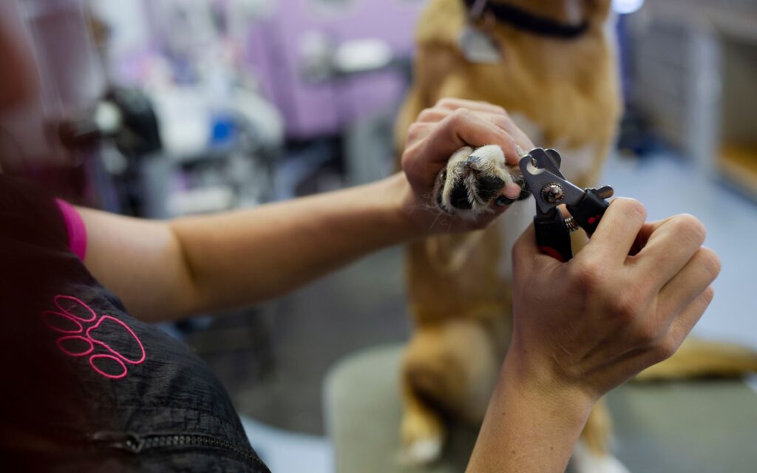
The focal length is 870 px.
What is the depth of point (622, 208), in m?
0.684
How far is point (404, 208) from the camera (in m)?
0.927
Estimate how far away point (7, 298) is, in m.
0.673
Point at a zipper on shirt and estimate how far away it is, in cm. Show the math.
Location: (167, 441)
Opposite edges: (92, 437), (259, 461)
Size in pixels = √((259 - 92)² + (461 - 437)²) = 169 px
Actual size ≈ 13.0 cm
Depth = focal length × actual size / size in pixels = 870 × 13.0 / 169 = 66.9 cm
